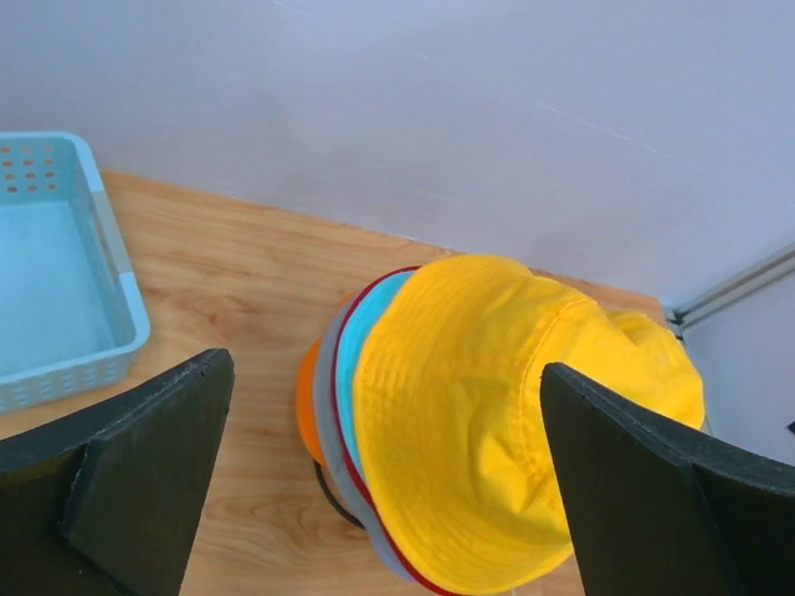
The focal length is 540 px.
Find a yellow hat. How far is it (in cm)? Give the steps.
Pixel: (482, 322)
Edge pixels: (383, 521), (600, 306)
Span in pixels = √((600 − 383)² + (521 − 306)²) = 305 px
True span ≈ 18.5 cm
Depth = focal length × true span ÷ span in pixels = 540 × 18.5 ÷ 305 = 32.8 cm
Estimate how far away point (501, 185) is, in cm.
60.9
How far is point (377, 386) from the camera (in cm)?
34.8
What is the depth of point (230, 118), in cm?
50.3
